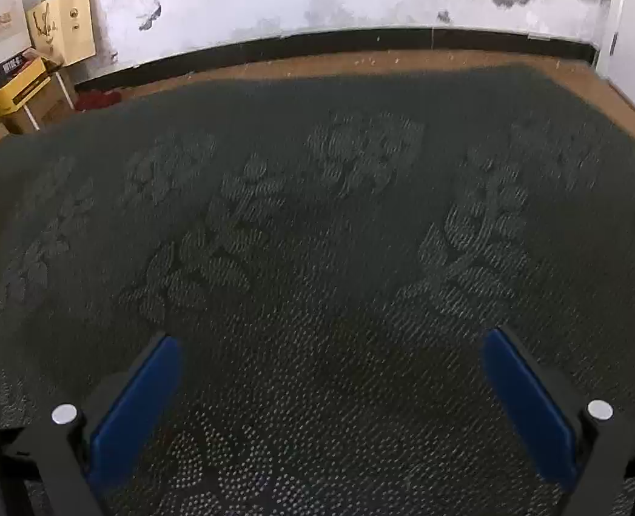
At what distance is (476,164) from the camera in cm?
23.8

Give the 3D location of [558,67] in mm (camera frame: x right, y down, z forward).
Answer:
(1025, -795, 1186)

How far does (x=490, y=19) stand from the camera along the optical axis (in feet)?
3.812

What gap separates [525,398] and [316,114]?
0.272 metres

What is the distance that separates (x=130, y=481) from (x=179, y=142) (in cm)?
26.4

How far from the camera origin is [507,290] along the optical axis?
0.178 m

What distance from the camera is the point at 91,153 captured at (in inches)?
12.51

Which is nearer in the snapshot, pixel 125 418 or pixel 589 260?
pixel 125 418

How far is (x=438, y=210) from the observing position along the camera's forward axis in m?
0.217

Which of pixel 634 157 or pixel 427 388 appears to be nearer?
pixel 427 388

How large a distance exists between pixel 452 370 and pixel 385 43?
1478 mm

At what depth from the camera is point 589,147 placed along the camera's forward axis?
0.778 feet

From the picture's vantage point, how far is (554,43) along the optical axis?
117.7cm

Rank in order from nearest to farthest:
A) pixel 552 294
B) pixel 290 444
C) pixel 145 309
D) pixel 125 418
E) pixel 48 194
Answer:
1. pixel 125 418
2. pixel 290 444
3. pixel 552 294
4. pixel 145 309
5. pixel 48 194

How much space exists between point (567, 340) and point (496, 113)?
20.6 cm

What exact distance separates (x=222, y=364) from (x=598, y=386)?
187mm

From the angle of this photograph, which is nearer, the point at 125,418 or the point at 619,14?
the point at 125,418

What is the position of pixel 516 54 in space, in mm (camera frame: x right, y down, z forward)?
(851, -863, 1256)

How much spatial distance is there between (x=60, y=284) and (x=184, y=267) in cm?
10.4

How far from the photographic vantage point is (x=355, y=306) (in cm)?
18.7

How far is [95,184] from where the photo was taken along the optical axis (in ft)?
0.930

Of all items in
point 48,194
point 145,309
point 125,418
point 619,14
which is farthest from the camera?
point 619,14

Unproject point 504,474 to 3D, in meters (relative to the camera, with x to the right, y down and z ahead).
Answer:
(0.077, 0.094, 0.125)
